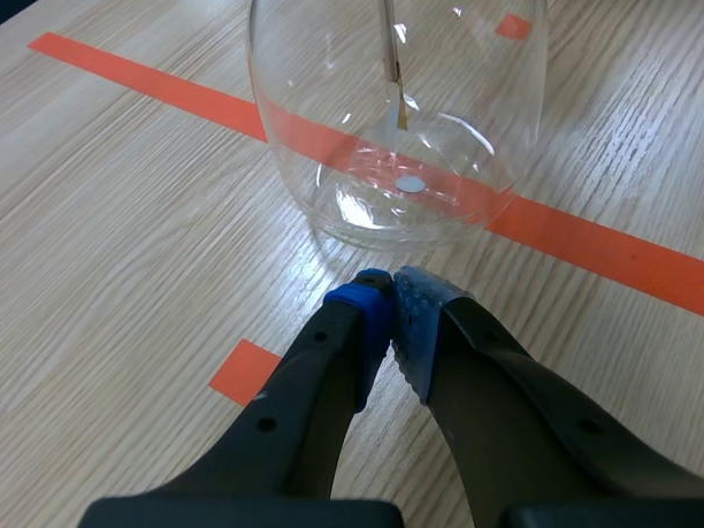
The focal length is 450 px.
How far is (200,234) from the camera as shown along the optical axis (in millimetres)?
197

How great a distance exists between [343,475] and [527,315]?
3.03 inches

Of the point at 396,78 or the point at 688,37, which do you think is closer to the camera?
the point at 396,78

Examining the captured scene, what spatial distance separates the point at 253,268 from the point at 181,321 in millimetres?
34

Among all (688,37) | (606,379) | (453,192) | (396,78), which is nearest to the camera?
(606,379)

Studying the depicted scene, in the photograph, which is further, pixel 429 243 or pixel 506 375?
pixel 429 243

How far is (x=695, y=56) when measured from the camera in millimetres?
195

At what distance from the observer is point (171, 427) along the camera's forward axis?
152 millimetres

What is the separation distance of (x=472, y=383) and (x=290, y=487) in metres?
0.044

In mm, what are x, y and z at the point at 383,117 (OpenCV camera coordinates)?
(15, -69, 213)

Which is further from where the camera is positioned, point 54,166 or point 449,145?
point 54,166

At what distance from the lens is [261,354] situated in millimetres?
159

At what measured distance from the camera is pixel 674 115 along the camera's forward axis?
18.0 cm

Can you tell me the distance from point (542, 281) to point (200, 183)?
156mm

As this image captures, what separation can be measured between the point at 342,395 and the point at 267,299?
3.49 inches

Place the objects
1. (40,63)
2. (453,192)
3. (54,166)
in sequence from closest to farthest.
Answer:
(453,192) < (54,166) < (40,63)

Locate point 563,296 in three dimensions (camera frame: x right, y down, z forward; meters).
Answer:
(0.070, 0.011, 0.148)

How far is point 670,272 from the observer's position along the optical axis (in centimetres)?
14.5

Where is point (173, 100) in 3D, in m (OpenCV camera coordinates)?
(-0.101, -0.093, 0.257)

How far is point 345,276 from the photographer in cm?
17.0

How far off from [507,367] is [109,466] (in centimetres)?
13.8

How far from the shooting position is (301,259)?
0.178 meters

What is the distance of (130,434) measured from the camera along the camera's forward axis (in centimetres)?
15.3
